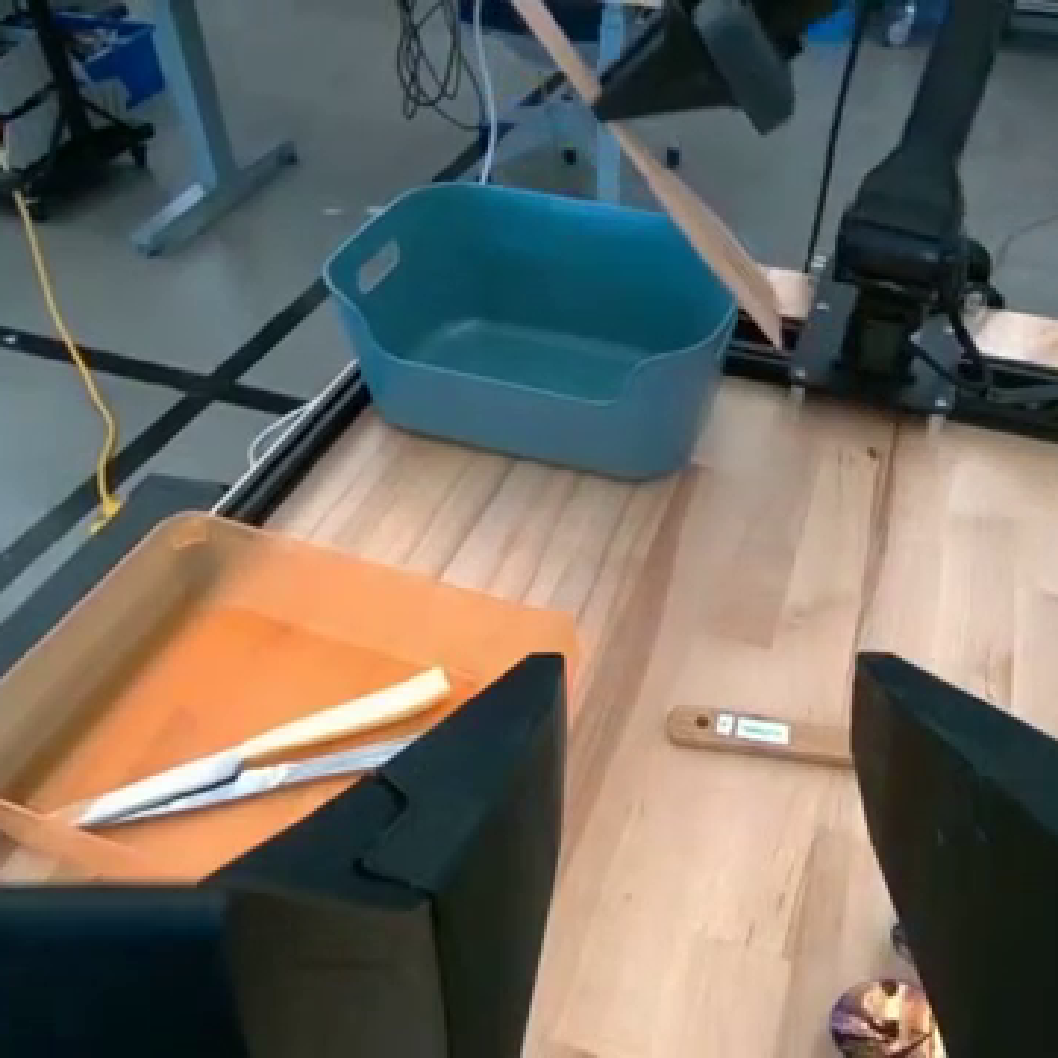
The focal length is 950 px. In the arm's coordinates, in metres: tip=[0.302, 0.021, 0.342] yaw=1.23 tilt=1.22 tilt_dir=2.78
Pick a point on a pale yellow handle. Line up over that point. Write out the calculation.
Pale yellow handle: at (395, 703)
Where the gripper would land: below the picture
Offset right in the picture ≈ -0.118 m
Offset up in the picture ≈ 0.262 m
Picture right, in the arm's axes = (cos(yaw), sin(yaw)) = (cos(1.23), sin(1.23)) = (0.334, 0.942)
Picture up, in the arm's axes = (-sin(yaw), cos(yaw)) = (-0.942, 0.334)
Move = offset right × picture right + offset up × picture up = -0.118 × (0.334, 0.942) + 0.262 × (-0.942, 0.334) = (-0.286, -0.024) m
New position = tip + move = (0.302, 0.021) + (-0.286, -0.024) = (0.016, -0.003) m
Distance to move = √((-0.286)² + (-0.024)²) = 0.287 m
Already lined up (within 0.02 m)? 0.287 ≥ 0.02, so no
